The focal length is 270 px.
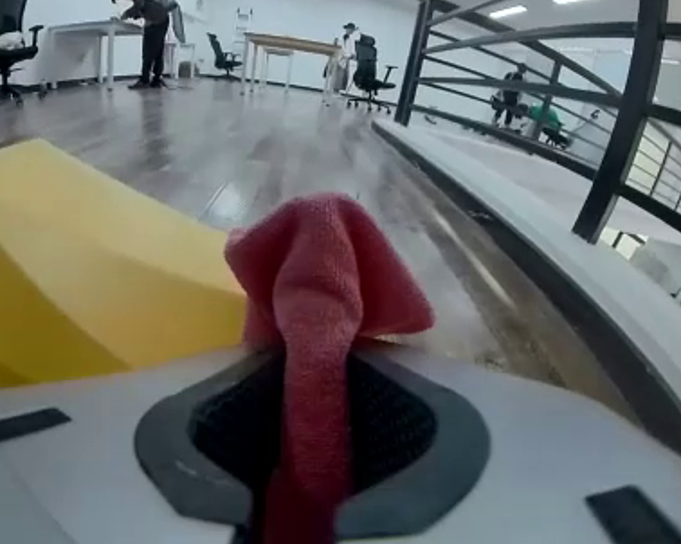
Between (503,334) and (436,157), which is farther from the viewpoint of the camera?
(436,157)

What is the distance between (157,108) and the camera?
128.3 centimetres

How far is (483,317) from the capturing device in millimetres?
429

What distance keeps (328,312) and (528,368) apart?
40.4cm

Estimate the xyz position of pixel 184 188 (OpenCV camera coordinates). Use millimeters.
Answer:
(-372, -185, 563)

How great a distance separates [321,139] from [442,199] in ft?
2.32

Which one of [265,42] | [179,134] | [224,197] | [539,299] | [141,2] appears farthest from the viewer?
[265,42]

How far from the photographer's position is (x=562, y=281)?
46.1 centimetres

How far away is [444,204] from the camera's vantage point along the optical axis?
80.7 cm

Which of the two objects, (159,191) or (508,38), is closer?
(159,191)

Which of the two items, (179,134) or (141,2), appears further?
(141,2)

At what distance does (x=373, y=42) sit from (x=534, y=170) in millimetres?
3176

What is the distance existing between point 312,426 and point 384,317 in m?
0.05

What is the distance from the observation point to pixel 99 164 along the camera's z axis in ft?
1.85

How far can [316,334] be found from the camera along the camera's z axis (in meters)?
0.09

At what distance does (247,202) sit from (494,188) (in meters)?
0.73

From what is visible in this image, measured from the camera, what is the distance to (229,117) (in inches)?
52.37

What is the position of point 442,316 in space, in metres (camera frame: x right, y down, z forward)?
(0.155, 0.071, 0.417)

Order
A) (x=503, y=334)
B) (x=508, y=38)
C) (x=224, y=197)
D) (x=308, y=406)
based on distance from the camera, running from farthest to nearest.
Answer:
1. (x=508, y=38)
2. (x=224, y=197)
3. (x=503, y=334)
4. (x=308, y=406)

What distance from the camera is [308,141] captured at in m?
1.16

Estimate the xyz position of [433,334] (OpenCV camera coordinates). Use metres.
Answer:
(0.130, 0.090, 0.386)

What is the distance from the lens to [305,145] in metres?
1.08

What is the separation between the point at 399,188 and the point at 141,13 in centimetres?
329.3
